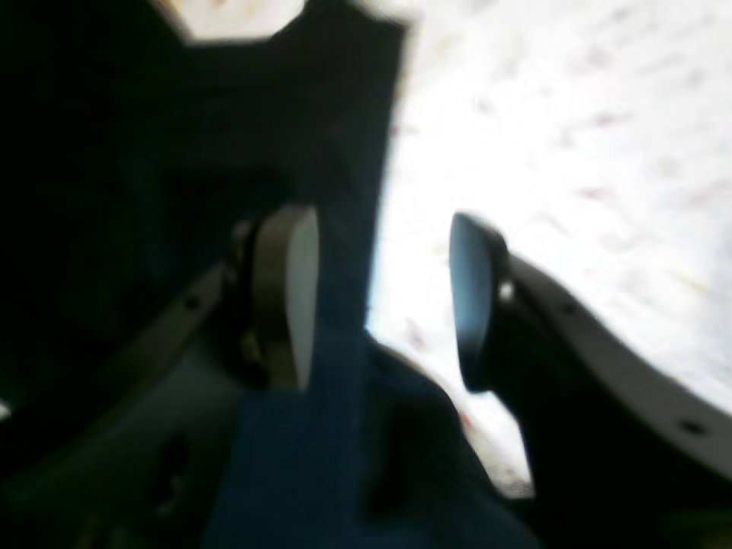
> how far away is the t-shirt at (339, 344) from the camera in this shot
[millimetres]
205 mm
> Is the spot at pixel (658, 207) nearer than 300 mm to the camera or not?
yes
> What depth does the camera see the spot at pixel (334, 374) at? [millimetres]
201 mm
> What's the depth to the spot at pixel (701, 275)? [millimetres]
226 mm
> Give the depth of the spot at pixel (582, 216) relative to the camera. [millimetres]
206 mm
